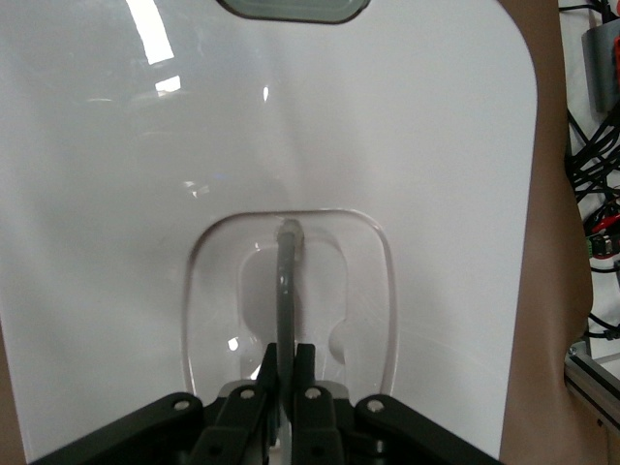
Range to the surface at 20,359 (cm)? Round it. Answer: 17 cm.
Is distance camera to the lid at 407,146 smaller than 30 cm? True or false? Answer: True.
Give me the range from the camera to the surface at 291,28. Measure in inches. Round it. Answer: 6 in.
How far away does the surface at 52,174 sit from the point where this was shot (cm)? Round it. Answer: 16 cm.
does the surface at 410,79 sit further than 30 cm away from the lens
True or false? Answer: False.
